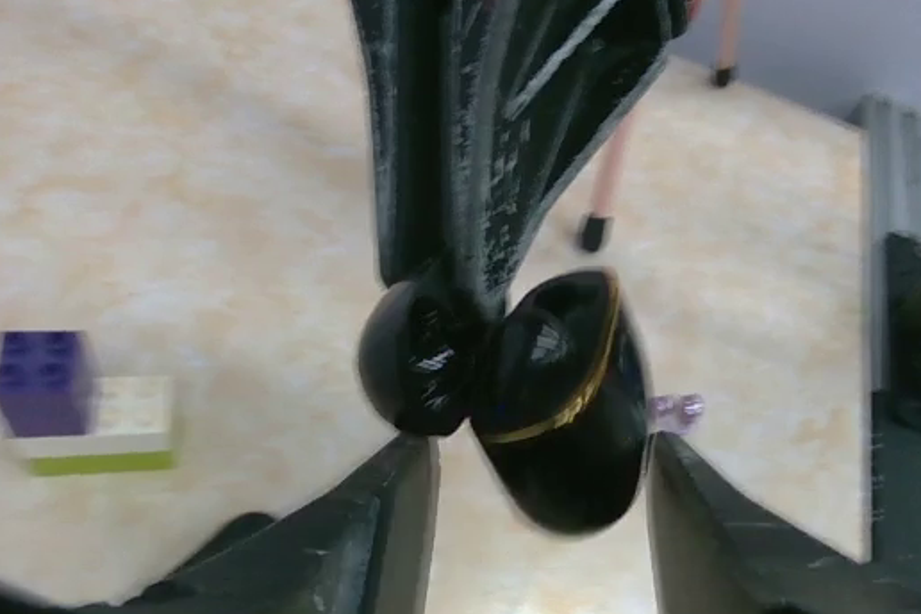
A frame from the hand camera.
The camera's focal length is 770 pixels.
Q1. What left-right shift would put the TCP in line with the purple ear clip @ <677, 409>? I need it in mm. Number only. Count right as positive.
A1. +89

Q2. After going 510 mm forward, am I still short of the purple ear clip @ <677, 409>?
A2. no

